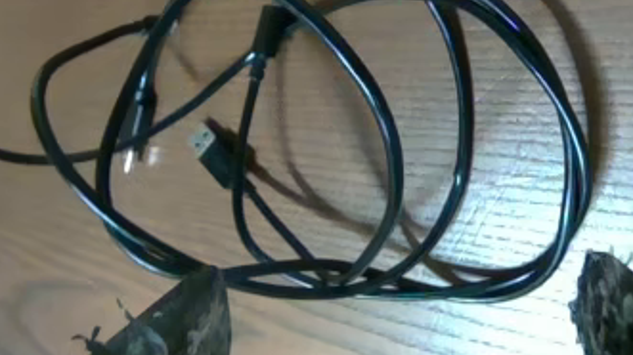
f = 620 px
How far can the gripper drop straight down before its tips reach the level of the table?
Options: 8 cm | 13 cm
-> 13 cm
